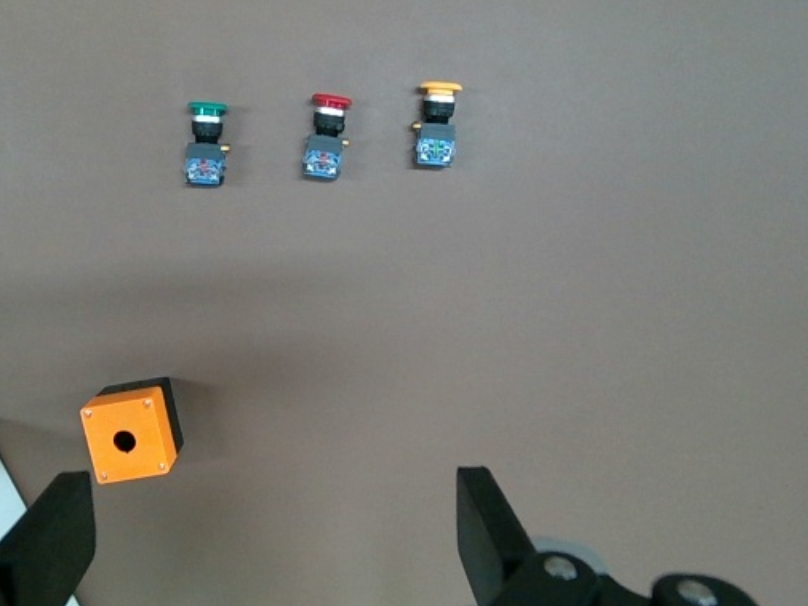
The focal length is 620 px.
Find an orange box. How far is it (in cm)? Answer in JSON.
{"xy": [132, 424], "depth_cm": 58.6}
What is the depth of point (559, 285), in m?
0.624
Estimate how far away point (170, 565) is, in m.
0.674
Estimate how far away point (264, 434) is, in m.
0.651
